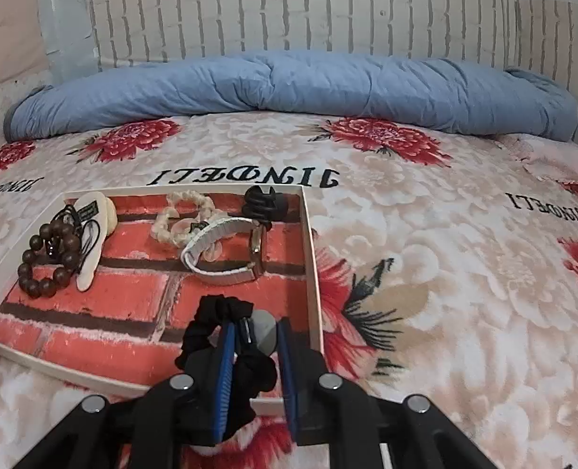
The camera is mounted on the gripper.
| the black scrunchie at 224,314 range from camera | 12.6 centimeters |
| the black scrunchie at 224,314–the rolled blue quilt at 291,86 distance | 66.0 centimeters |
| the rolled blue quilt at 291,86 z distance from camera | 65.1 centimeters |
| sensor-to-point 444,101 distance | 61.9 centimeters |
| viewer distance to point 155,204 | 33.4 centimeters |
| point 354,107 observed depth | 65.9 centimeters |
